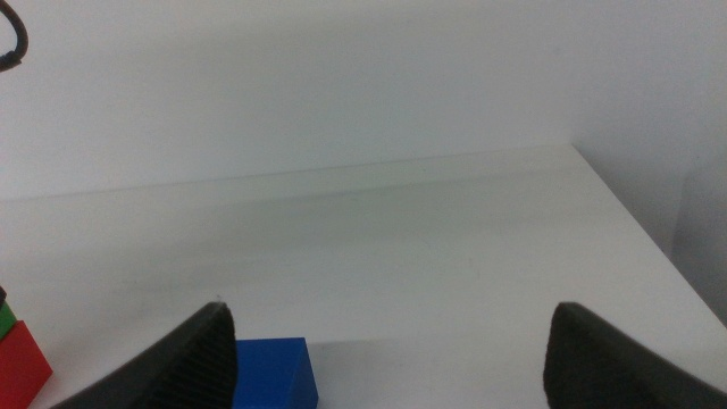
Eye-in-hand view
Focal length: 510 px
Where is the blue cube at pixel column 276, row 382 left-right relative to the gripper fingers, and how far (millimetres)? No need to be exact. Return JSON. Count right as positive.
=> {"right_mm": -52}
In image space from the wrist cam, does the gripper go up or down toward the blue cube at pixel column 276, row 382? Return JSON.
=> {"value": "down"}
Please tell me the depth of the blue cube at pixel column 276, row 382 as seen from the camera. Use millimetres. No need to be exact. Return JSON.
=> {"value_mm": 276}
